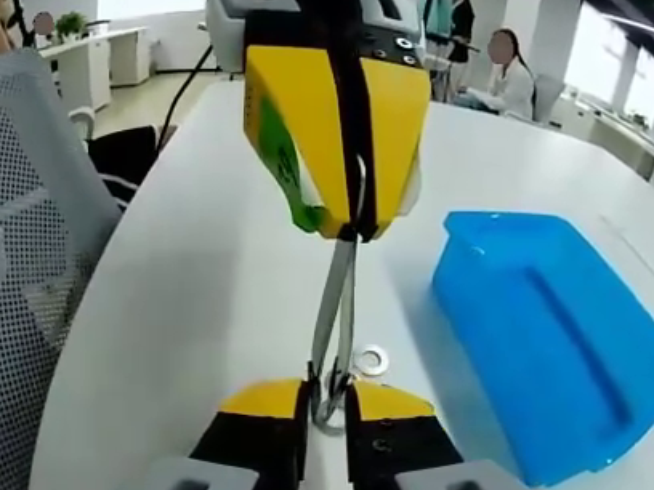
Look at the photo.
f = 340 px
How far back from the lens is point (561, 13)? From the lens, point (561, 13) is about 254.2 centimetres away.
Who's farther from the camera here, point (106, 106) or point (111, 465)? Of point (106, 106) and point (111, 465), the one farther from the camera is point (106, 106).
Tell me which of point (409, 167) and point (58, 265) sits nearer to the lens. Between point (409, 167) and point (58, 265), the one closer to the camera is point (409, 167).
